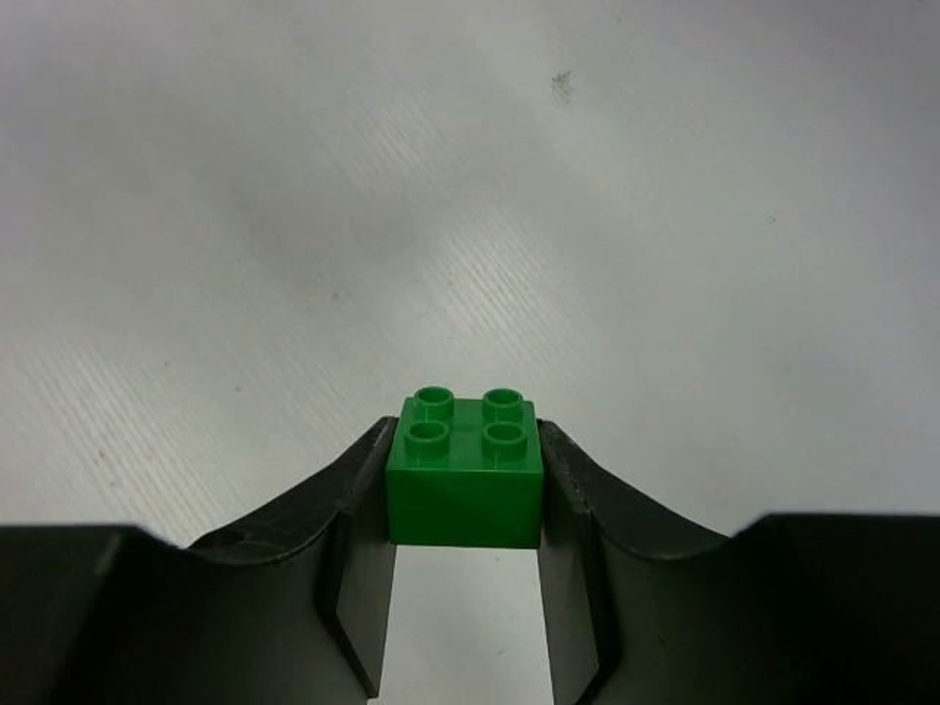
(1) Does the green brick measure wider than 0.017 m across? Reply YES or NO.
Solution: YES
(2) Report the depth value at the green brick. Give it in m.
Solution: 0.116 m
